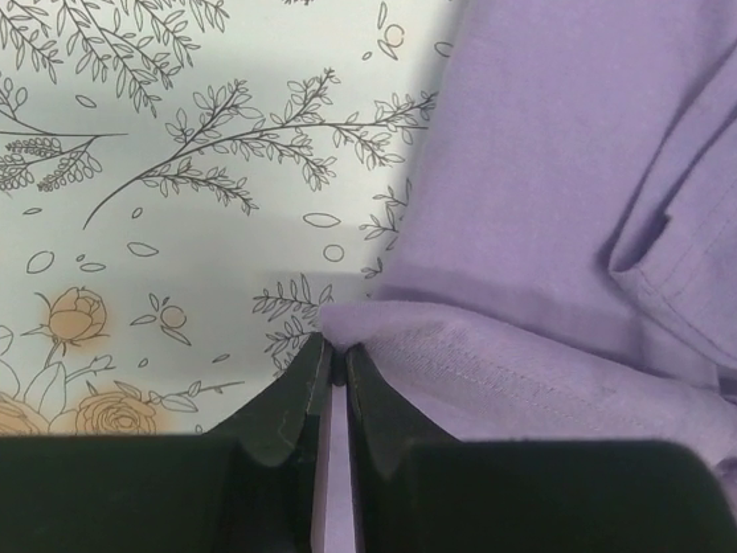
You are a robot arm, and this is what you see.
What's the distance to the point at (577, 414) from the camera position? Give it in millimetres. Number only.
176
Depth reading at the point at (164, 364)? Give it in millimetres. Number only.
166
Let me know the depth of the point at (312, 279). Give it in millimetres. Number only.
167
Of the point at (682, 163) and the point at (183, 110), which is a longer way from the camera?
point at (682, 163)
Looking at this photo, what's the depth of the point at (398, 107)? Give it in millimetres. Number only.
159
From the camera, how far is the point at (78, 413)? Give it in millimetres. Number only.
165
